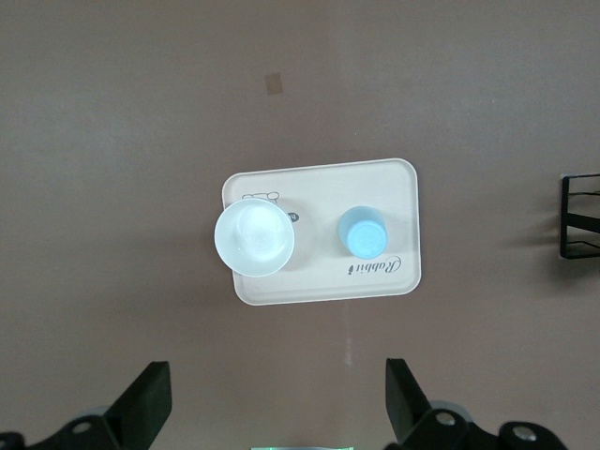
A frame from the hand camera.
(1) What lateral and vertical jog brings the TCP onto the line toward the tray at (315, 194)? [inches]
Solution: 1.2 inches right, 3.2 inches up
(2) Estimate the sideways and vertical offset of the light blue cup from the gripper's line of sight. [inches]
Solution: 3.5 inches right, 1.4 inches up
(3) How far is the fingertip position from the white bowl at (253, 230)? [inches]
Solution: 16.6 inches
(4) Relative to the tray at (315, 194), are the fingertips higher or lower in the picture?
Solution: lower
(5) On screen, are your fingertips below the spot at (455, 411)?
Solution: no
